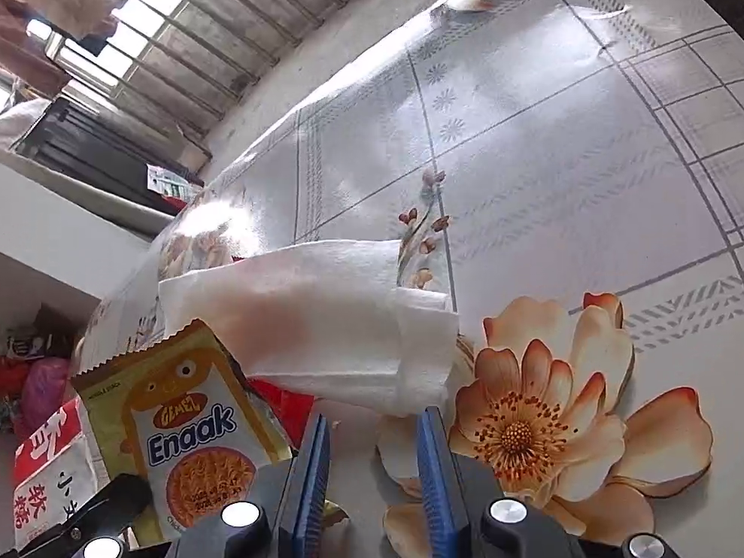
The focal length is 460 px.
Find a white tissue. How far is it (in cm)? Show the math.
Location: (317, 317)
Edge pixels: (308, 243), (308, 393)
Apparent size = 393 − 243 = 150 px
Physical size ≈ 5.6 cm
Distance = focal length × physical size ÷ apparent size = 460 × 5.6 ÷ 150 = 17.2 cm
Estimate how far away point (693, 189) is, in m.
0.116
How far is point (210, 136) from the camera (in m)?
2.236
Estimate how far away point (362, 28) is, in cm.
152.9
